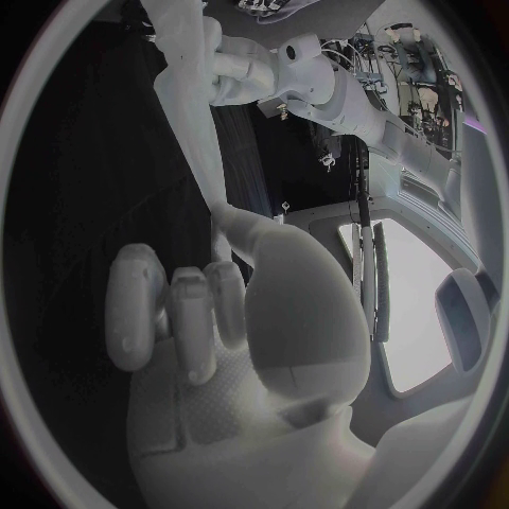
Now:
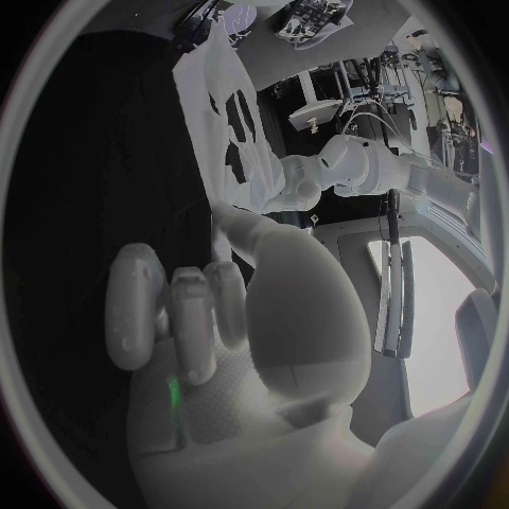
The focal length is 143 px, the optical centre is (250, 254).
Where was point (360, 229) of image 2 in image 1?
[330, 214]
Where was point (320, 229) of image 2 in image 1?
[292, 216]
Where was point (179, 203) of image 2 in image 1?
[134, 197]
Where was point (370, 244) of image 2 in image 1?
[341, 228]
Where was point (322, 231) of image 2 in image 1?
[294, 218]
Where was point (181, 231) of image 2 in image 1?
[138, 228]
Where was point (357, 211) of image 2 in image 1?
[328, 197]
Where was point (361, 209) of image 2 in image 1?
[331, 194]
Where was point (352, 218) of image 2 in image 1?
[323, 204]
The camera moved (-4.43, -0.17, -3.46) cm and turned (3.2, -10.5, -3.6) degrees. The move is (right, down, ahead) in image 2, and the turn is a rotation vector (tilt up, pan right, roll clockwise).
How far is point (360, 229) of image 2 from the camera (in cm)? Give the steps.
Same point in image 1: (330, 214)
Lens distortion: too large to triangulate
Estimated depth ~ 194.2 cm
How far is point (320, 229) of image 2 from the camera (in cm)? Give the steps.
Same point in image 1: (292, 216)
Lens distortion: too large to triangulate
Estimated depth ~ 249.3 cm
